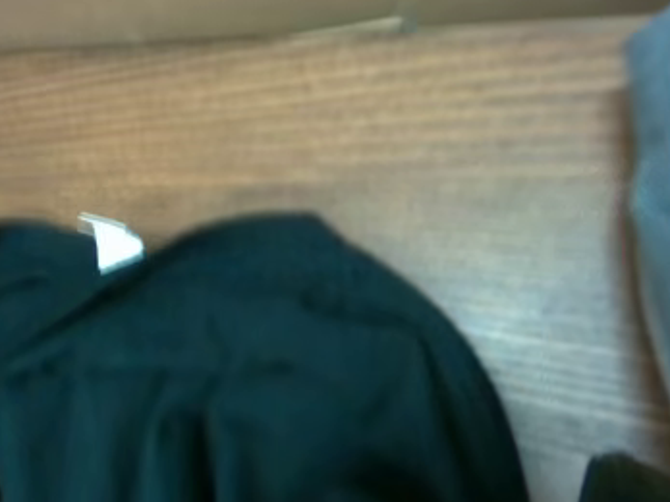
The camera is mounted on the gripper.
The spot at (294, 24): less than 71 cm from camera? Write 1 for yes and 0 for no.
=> 1
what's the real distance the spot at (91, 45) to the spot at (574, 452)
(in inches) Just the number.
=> 11.9
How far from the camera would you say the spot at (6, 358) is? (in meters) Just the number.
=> 0.275
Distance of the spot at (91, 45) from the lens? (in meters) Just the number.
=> 0.332
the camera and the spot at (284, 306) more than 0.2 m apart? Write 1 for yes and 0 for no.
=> 1
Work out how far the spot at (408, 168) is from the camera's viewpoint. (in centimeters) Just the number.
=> 27.0
